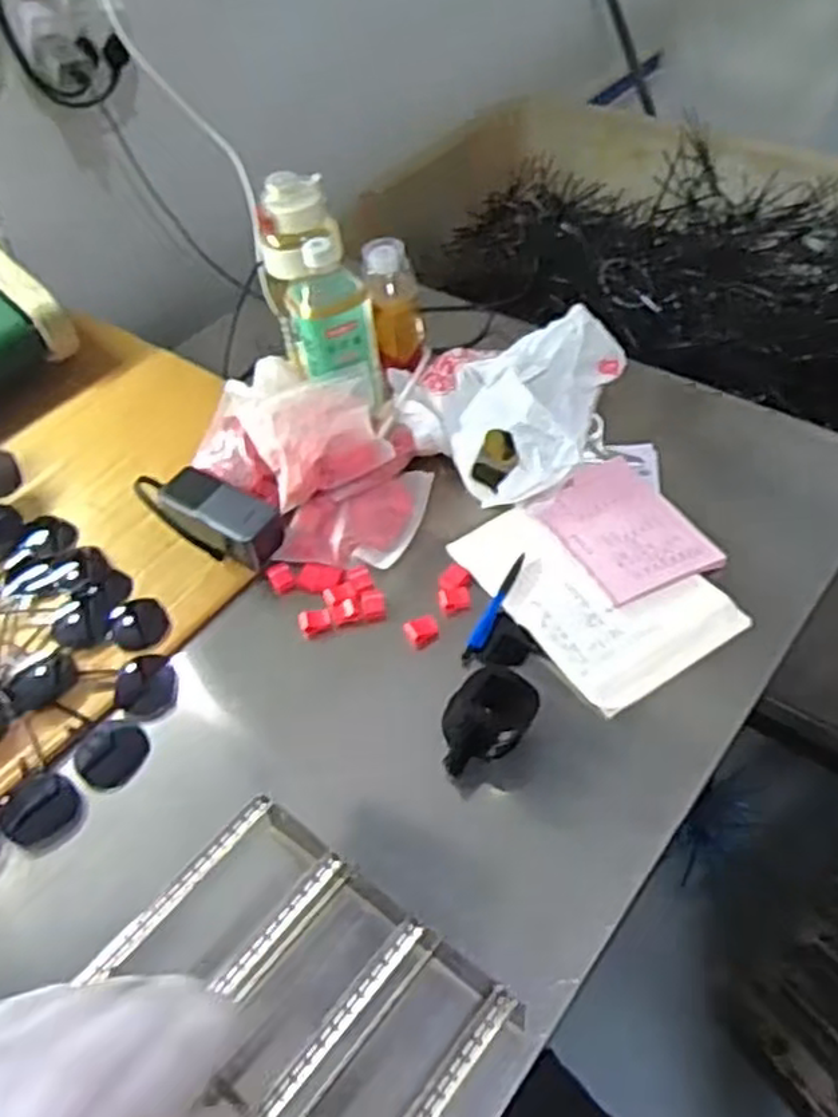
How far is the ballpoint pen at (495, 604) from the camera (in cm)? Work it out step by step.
Edges: (520, 556), (474, 653)
Real size parallel to the image plane ~ 10.4 cm
Apparent size = sqrt((520 - 474)**2 + (653 - 556)**2) = 107 px
Focal length ~ 880 px
Distance = focal length * real size / apparent size = 880 * 10.4 / 107 = 85.5 cm
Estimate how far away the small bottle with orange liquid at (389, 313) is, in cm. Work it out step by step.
Edges: (383, 237), (411, 372)
Real size parallel to the image plane ~ 15.4 cm
Apparent size = sqrt((411 - 383)**2 + (372 - 237)**2) = 138 px
Distance = focal length * real size / apparent size = 880 * 15.4 / 138 = 98.2 cm
